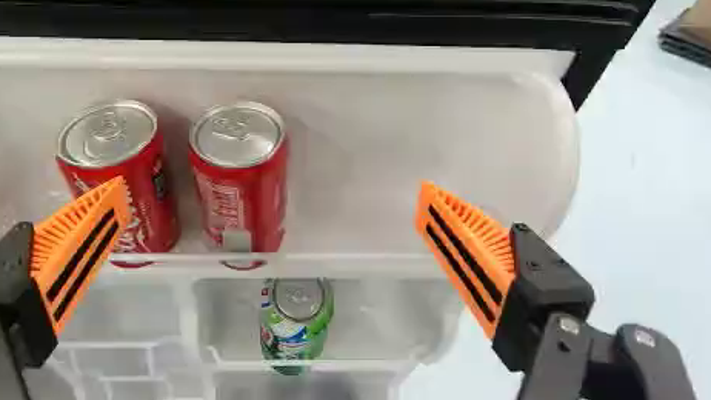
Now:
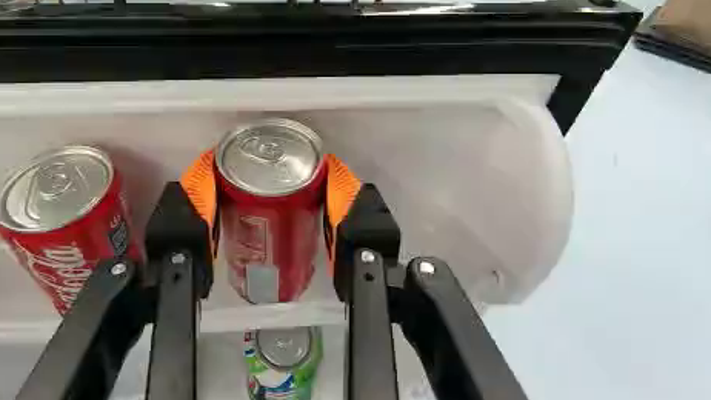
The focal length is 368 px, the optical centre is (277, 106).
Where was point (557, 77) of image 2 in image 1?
[573, 54]
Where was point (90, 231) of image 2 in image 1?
[136, 173]
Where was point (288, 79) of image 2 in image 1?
[318, 44]
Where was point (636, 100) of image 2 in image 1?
[658, 102]
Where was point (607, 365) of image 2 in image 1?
hidden
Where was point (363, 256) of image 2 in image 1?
moved
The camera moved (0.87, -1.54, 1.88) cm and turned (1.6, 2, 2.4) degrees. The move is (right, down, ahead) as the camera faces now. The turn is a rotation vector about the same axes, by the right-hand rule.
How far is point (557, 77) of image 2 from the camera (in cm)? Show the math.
Same point in image 1: (573, 54)
Lens distortion: small
Corrected for the turn = (573, 54) rotated by (-1.6, -2, -2.4) degrees = (549, 54)
Parallax in y = 54 - 77 = -23 px
Pixels from centre = 54 - 106 = -52 px
Depth = (focal length * move down - pixels from centre * move ahead) / parallax = (368 * (-1.54) - (-52) * 1.88) / (-23) = (-566.72 - (-97.76)) / (-23) = -468.96 / (-23) = 20.4 cm
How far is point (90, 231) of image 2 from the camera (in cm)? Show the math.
Same point in image 1: (136, 173)
Lens distortion: small
Corrected for the turn = (136, 173) rotated by (-1.6, -2, -2.4) degrees = (123, 191)
Parallax in y = 191 - 231 = -40 px
Pixels from centre = 191 - 106 = 85 px
Depth = (focal length * move down - pixels from centre * move ahead) / parallax = (368 * (-1.54) - 85 * 1.88) / (-40) = (-566.72 - 159.8) / (-40) = -726.52 / (-40) = 18.2 cm
